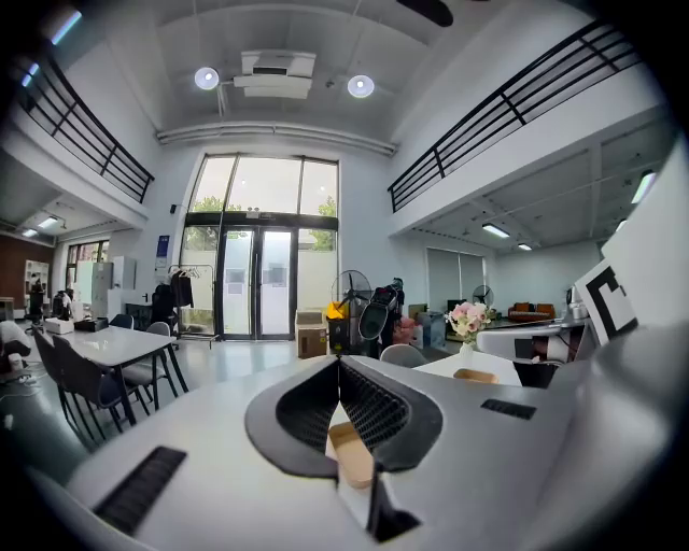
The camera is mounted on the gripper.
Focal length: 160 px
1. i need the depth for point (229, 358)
About 214 centimeters
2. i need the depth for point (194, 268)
About 256 centimeters
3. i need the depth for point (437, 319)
About 342 centimeters
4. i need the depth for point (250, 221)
About 318 centimeters
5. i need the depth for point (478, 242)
About 455 centimeters
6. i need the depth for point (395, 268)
About 378 centimeters
